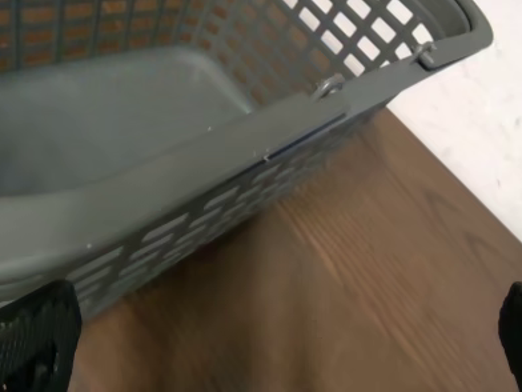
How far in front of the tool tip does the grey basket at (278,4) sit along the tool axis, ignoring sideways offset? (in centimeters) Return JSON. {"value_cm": 40.5}
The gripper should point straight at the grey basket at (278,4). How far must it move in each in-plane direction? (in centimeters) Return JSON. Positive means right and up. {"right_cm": -1.4, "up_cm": 1.2}
